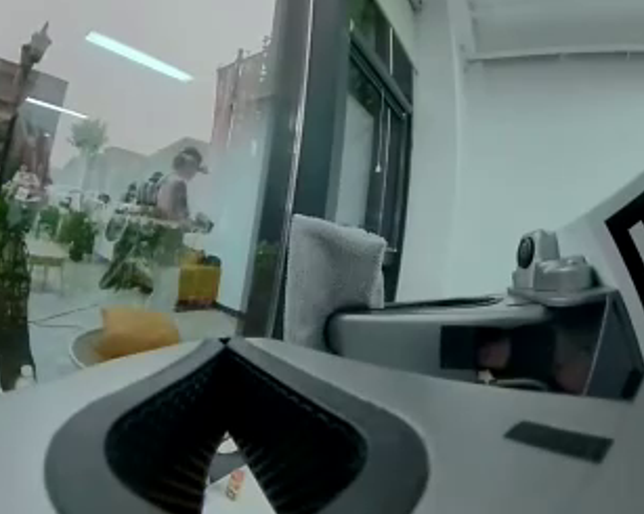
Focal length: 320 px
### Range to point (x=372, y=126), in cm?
141.0 cm

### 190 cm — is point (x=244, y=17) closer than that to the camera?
yep

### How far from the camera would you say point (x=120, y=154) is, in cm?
58.1 cm

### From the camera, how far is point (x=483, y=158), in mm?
2453 mm

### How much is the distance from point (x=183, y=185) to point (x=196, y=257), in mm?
204 mm

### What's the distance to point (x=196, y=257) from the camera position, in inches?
32.5 in

